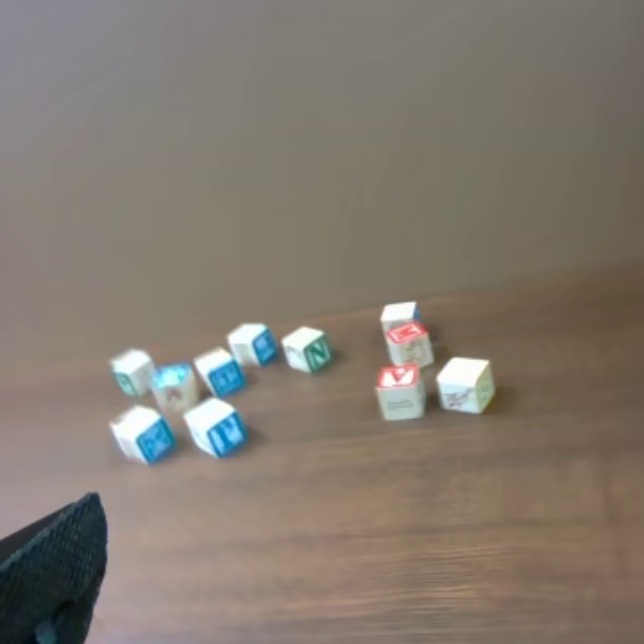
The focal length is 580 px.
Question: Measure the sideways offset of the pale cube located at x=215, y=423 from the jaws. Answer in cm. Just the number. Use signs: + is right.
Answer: -13.3

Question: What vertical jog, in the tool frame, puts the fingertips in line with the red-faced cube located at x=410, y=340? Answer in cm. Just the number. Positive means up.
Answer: -14.9

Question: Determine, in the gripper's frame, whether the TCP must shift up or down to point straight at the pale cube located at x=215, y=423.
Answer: down

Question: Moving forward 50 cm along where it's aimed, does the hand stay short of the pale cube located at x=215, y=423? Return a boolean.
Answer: false

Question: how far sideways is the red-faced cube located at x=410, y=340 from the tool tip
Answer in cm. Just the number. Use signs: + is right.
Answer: 1.8

